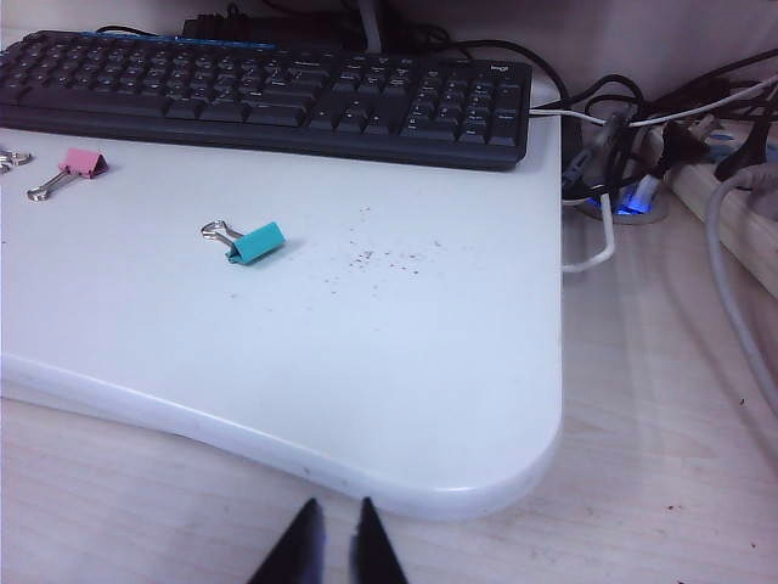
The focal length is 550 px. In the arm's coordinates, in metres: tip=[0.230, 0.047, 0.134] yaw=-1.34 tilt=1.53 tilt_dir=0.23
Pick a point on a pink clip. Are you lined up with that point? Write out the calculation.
Pink clip: at (83, 164)
Spot straight below the gripper: below the picture
Error right in the picture ≈ -0.190 m
Error up in the picture ≈ 0.270 m
Picture right, in the arm's axes = (cos(yaw), sin(yaw)) = (cos(-1.34), sin(-1.34)) = (0.229, -0.973)
Picture up, in the arm's axes = (-sin(yaw), cos(yaw)) = (0.973, 0.229)
Move = error right × picture right + error up × picture up = -0.190 × (0.229, -0.973) + 0.270 × (0.973, 0.229) = (0.219, 0.247) m
Goal = tip + move = (0.230, 0.047) + (0.219, 0.247) = (0.449, 0.294) m
Distance to move = √(0.219² + 0.247²) = 0.330 m
Lined up (within 0.02 m)? 0.330 ≥ 0.02, so no
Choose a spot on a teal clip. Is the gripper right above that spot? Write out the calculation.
Teal clip: at (253, 241)
Spot straight below the gripper: below the picture
Error right in the picture ≈ -0.064 m
Error up in the picture ≈ 0.181 m
Picture right, in the arm's axes = (cos(yaw), sin(yaw)) = (cos(-1.34), sin(-1.34)) = (0.229, -0.973)
Picture up, in the arm's axes = (-sin(yaw), cos(yaw)) = (0.973, 0.229)
Move = error right × picture right + error up × picture up = -0.064 × (0.229, -0.973) + 0.181 × (0.973, 0.229) = (0.161, 0.104) m
Goal = tip + move = (0.230, 0.047) + (0.161, 0.104) = (0.391, 0.151) m
Distance to move = √(0.161² + 0.104²) = 0.192 m
Lined up (within 0.02 m)? 0.192 ≥ 0.02, so no
